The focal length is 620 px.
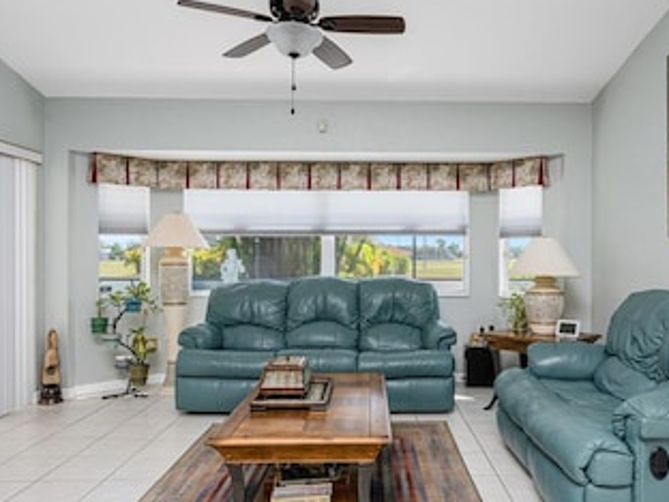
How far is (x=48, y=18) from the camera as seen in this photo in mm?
4453

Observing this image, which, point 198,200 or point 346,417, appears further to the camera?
point 198,200

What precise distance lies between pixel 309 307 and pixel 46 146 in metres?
2.72

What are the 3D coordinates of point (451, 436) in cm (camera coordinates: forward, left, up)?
(415, -81, -126)

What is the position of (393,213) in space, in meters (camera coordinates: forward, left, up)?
(6.28, -0.62, 0.38)

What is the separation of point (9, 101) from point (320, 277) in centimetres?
285

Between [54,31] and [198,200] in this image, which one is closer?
[54,31]

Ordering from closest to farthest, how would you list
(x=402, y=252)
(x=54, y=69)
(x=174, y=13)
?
(x=174, y=13) < (x=54, y=69) < (x=402, y=252)

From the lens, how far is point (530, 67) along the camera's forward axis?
489 centimetres

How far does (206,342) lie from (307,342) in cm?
82

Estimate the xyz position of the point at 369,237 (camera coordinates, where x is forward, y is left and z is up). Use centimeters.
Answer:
(634, -38, 14)

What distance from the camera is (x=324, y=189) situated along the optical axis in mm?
6165

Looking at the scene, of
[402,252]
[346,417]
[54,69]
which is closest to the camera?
[346,417]

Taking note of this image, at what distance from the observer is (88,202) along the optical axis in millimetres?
5909

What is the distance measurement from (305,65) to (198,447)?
2.94m

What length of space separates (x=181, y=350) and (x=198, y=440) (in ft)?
3.38

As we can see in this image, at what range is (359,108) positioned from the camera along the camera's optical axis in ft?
18.5

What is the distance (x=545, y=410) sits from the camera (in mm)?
2914

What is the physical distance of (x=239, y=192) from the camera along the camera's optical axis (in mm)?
6324

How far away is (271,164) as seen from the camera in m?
6.15

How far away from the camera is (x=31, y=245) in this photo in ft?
17.8

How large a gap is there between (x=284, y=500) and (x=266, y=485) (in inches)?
17.6

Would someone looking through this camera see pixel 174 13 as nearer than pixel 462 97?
Yes
